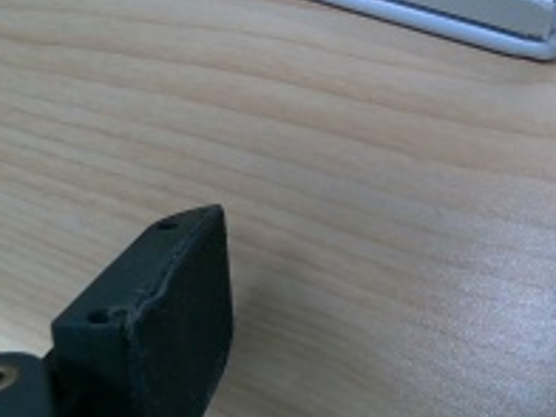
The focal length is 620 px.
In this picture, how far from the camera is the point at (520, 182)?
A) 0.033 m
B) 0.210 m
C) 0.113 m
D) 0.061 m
C)
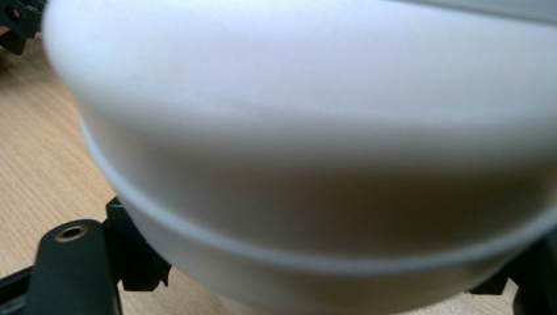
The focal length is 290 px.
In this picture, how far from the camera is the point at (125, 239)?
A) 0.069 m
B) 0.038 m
A)
